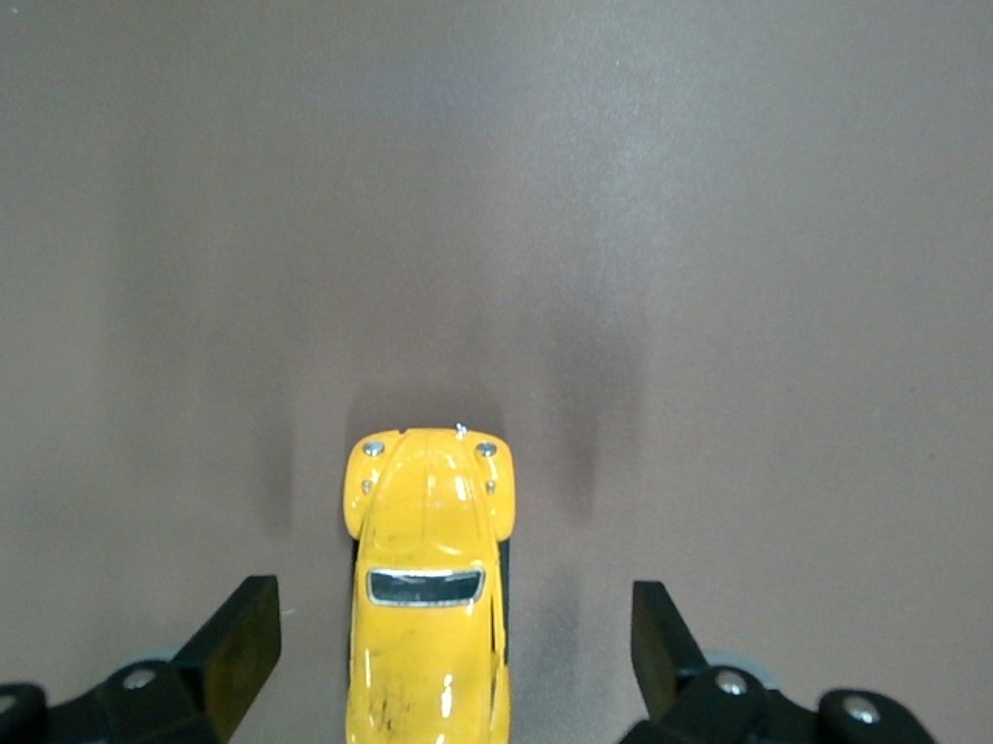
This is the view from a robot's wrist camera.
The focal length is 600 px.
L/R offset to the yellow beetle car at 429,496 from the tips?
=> Left by 0.3 inches.
